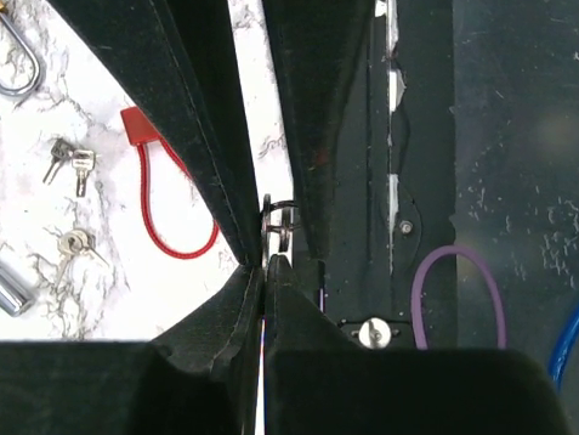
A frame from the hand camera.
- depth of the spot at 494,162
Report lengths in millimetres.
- Roughly 445mm.
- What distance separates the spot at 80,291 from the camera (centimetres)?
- Roughly 41.3cm.
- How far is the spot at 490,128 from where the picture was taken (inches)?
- Roughly 17.5in.
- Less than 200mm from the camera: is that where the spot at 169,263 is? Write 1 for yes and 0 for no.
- 0
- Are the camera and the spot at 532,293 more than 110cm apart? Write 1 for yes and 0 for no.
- 0
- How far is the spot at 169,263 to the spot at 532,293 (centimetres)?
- Roughly 33.7cm.
